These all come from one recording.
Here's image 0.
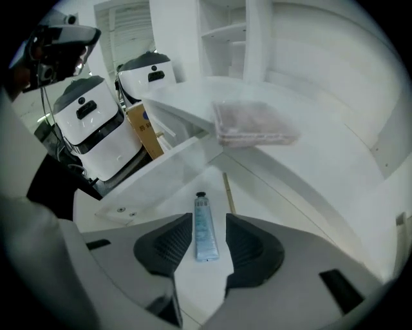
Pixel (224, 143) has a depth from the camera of 7.9 centimetres.
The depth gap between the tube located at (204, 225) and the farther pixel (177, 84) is 24.3 centimetres.
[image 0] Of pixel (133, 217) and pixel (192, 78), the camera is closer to pixel (133, 217).
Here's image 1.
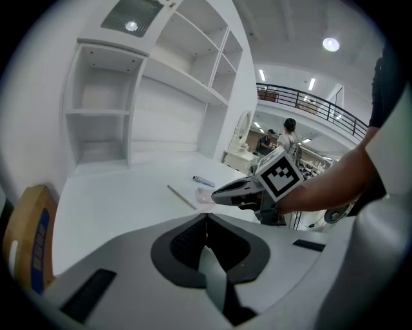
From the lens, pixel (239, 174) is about 75.0 centimetres away.
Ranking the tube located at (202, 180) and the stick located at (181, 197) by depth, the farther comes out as the tube.
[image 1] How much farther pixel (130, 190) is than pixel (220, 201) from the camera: 6.6 centimetres.
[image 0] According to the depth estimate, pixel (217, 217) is 16.5 centimetres from the camera.
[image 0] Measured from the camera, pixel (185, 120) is 16.5 centimetres away.
